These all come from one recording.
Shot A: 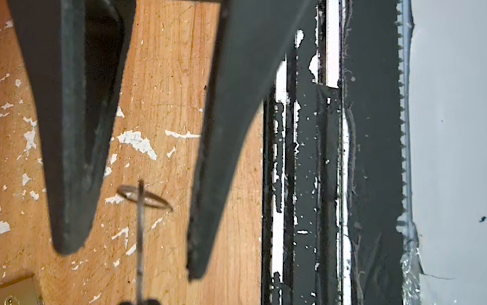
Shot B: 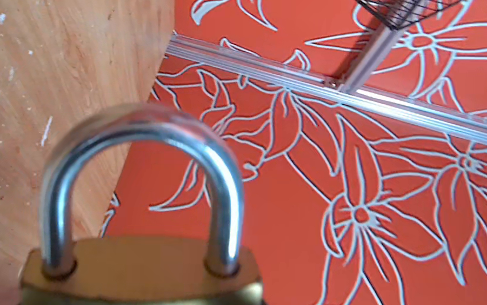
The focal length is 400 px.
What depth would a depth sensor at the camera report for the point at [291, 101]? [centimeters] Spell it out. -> ninety-three centimetres
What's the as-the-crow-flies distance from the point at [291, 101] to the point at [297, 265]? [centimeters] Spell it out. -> thirty-two centimetres
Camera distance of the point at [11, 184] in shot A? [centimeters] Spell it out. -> thirty-two centimetres
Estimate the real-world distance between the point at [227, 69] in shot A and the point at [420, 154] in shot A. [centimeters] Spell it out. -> thirty-eight centimetres
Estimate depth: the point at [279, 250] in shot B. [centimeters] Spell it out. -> eighty-one centimetres
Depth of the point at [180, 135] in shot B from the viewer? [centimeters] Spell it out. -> seven centimetres
